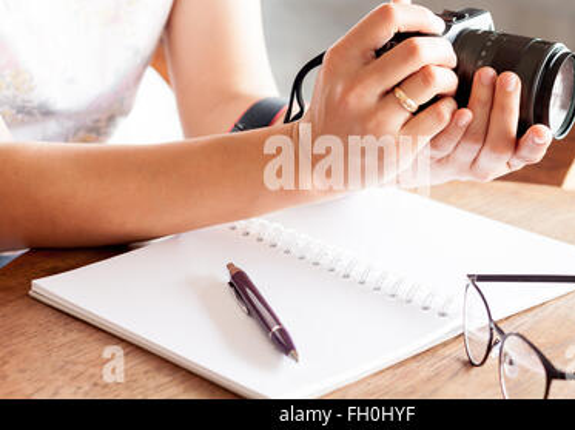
**Question:** What's the z-distance of the ballpoint pen from the camera?
A. 240.2 centimeters
B. 416.4 centimeters
C. 79.9 centimeters
D. 138.6 centimeters
**Answer:** C

**Question:** Is the surface at (191, 119) at a shallower depth than the spiral binding?
A. No
B. Yes
**Answer:** A

**Question:** Estimate the distance that separates the digital camera near (518, 57) and the ballpoint pen near (261, 310).
A. 36.6 centimeters
B. 12.7 centimeters
C. 62.0 centimeters
D. 21.6 centimeters
**Answer:** D

**Question:** Given 200 centimeters, is the digital camera nearer the camera than that?
A. Yes
B. No
**Answer:** A

**Question:** Tell me the distance from the viewpoint to the surface at (381, 22).
A. 41.0 centimeters
B. 82.9 centimeters
**Answer:** B

**Question:** What depth does the camera see the surface at (441, 275) at?
A. 142.3 centimeters
B. 86.8 centimeters
**Answer:** B

**Question:** Checking: how far is the surface at (215, 299) from my camera right now?
A. 317.8 centimeters
B. 162.0 centimeters
C. 42.1 centimeters
D. 82.6 centimeters
**Answer:** D

**Question:** Not the pixel distance, the real one: how far is the spiral binding near (342, 264) from the surface at (191, 119)?
A. 65.8 centimeters
B. 34.5 centimeters
**Answer:** B

